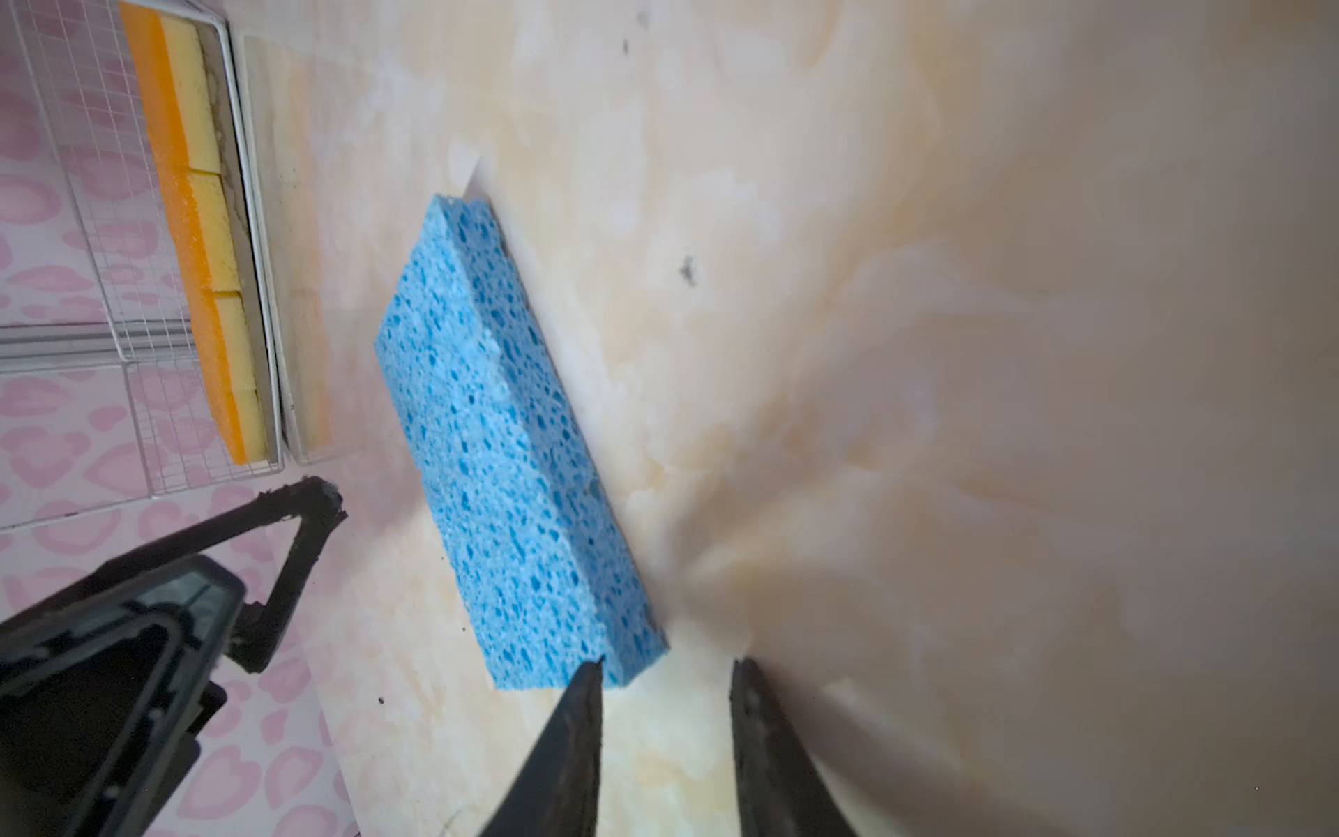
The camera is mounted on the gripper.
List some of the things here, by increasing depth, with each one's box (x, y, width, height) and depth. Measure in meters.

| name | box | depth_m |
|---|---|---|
| blue sponge | [375, 197, 290, 492] | 0.114 |
| yellow orange sponge | [120, 2, 150, 462] | 0.249 |

